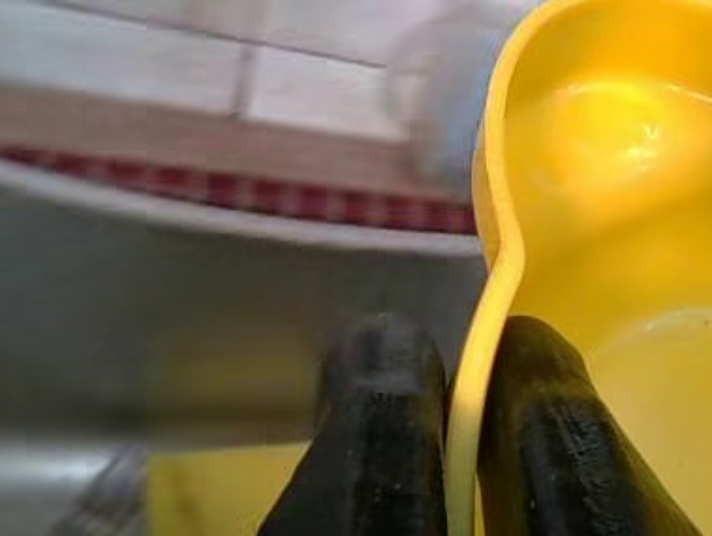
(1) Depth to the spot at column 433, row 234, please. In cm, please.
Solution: About 34 cm.
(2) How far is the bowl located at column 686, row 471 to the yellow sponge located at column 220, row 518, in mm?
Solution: ~248 mm
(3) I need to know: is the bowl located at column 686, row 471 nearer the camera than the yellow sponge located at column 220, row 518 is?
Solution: Yes.
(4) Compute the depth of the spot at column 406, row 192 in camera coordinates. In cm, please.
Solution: It's about 35 cm away.
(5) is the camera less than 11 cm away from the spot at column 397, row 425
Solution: Yes.
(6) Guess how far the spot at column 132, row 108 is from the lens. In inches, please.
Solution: About 14 in.
